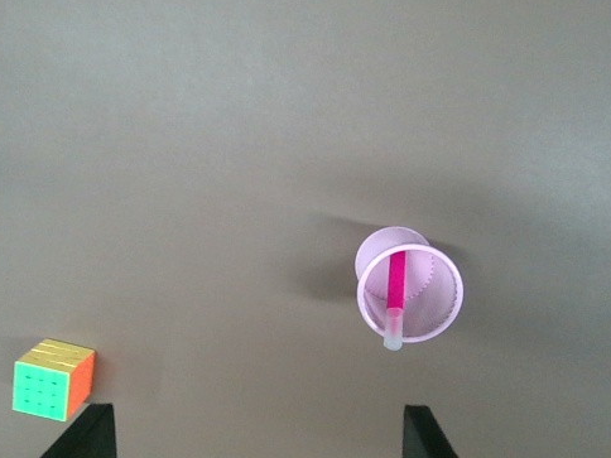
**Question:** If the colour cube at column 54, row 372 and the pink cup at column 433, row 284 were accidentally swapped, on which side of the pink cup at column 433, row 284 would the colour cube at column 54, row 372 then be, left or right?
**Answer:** right

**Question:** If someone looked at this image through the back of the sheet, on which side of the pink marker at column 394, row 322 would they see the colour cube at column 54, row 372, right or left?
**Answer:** right

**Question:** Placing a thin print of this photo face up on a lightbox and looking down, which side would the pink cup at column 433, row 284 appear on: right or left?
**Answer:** right

